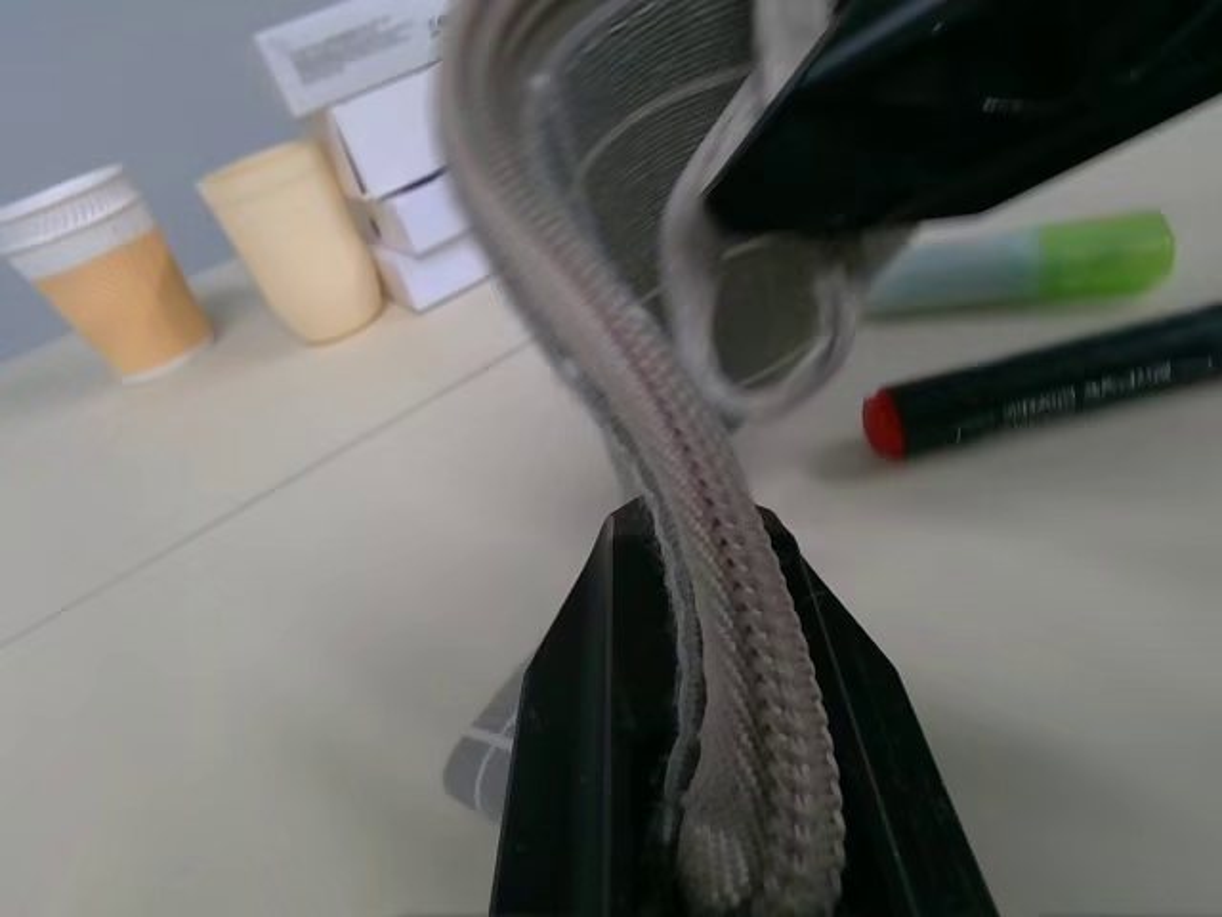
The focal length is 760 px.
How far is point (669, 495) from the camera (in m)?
0.06
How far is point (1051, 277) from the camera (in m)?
0.23
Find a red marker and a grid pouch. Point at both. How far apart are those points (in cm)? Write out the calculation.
Red marker: pixel (1051, 383), depth ≈ 18.1 cm
Grid pouch: pixel (631, 365), depth ≈ 6.5 cm
Offset across the image ≈ 10.5 cm
Depth offset = 18.1 − 6.5 = 11.6 cm
Distance = √(offset across the image² + depth offset²) = √(10.5² + 11.6²) = 15.6 cm
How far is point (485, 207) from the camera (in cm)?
7.4
